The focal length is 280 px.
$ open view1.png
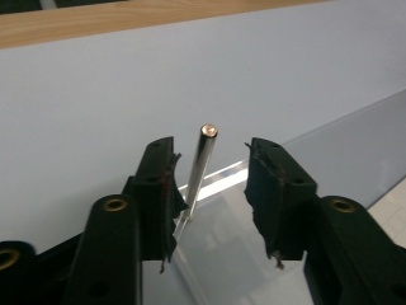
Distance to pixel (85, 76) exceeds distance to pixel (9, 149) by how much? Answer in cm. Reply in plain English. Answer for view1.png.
The gap is 4.6 centimeters.
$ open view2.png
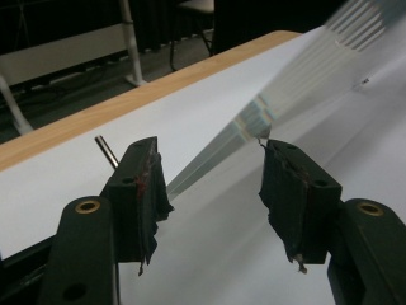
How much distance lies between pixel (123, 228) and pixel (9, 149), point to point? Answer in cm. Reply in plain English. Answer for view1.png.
Somewhere around 13.3 centimeters.
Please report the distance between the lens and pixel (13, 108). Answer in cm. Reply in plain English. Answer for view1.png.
The camera is 17.0 centimeters from pixel (13, 108).
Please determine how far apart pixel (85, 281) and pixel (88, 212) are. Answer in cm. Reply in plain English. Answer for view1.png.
Just about 10.0 centimeters.
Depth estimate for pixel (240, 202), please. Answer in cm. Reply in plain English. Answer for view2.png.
21.1 centimeters or so.
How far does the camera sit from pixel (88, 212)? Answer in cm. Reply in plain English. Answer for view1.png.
Depth: 14.1 centimeters.
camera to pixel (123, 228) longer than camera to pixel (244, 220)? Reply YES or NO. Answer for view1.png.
NO
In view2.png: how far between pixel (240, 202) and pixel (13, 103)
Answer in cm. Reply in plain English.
Estimated: 159.4 centimeters.
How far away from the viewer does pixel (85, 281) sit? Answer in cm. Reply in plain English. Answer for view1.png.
Maybe 4.8 centimeters.
